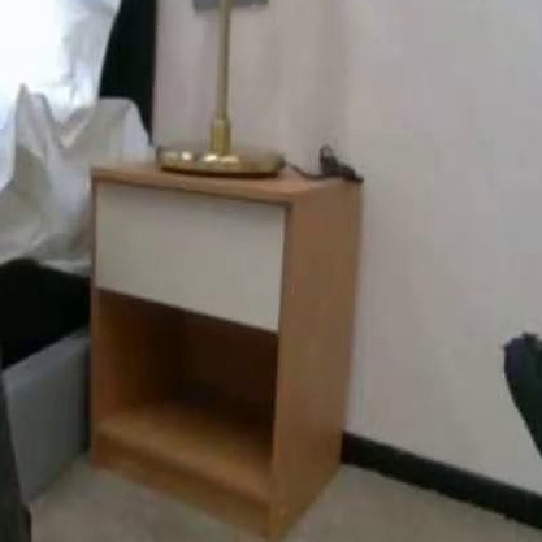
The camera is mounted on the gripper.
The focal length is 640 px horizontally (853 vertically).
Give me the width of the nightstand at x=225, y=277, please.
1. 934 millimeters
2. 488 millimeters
2.
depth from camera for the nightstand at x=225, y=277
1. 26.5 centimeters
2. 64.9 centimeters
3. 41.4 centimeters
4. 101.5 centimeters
4.
